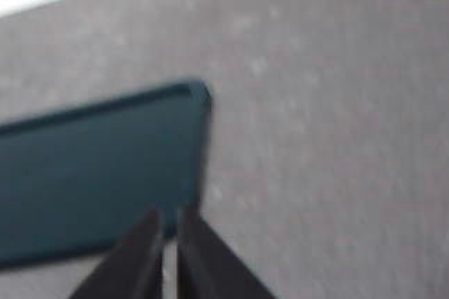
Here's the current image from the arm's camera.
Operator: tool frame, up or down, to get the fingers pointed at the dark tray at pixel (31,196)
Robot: Move down.
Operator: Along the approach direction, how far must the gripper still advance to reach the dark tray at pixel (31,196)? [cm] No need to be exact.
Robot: Close to 28 centimeters.
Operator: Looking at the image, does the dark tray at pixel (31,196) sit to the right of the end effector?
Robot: no
